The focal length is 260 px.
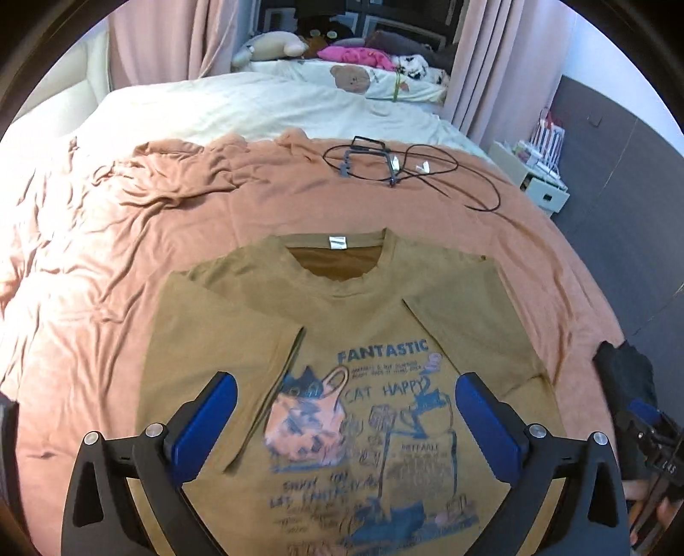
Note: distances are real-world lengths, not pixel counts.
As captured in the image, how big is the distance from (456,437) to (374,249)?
11.12 inches

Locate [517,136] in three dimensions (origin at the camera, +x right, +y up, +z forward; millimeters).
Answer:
(1063, 976, 1133)

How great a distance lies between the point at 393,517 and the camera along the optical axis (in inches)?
7.18

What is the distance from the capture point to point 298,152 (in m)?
0.513

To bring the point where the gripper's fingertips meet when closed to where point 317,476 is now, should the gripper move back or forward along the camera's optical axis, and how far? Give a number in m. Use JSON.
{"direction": "forward", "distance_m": 0.073}

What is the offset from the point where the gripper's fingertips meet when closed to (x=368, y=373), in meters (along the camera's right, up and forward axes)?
(0.027, -0.050, 0.149)

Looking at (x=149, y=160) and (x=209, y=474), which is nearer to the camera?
(x=209, y=474)

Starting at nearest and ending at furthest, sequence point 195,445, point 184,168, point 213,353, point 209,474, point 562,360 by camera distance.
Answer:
point 195,445 → point 209,474 → point 213,353 → point 562,360 → point 184,168

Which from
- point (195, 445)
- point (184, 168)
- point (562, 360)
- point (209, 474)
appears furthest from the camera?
point (184, 168)

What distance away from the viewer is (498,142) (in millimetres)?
1167

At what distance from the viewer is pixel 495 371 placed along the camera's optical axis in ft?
0.957

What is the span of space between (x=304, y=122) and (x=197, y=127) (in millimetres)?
310

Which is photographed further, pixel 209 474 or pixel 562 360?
pixel 562 360

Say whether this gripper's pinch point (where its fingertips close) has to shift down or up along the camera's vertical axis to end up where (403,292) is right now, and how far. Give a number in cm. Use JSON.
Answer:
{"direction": "up", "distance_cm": 3.9}

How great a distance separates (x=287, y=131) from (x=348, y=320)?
525 mm

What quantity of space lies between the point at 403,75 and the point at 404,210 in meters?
1.207

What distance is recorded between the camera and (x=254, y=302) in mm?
317

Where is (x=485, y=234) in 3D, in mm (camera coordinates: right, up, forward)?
(276, 119, 451)

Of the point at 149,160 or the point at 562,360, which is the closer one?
the point at 562,360

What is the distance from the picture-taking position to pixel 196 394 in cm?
23.1

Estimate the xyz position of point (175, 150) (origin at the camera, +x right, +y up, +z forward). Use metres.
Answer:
(-0.394, 0.341, 0.454)

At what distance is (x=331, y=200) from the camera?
43.2 cm

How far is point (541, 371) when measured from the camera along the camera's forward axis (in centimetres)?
29.3

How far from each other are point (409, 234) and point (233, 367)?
0.329 m

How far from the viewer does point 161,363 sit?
0.797ft

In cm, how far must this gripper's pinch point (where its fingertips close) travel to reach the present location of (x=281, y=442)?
15.0

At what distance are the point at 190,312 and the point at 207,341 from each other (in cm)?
5.0
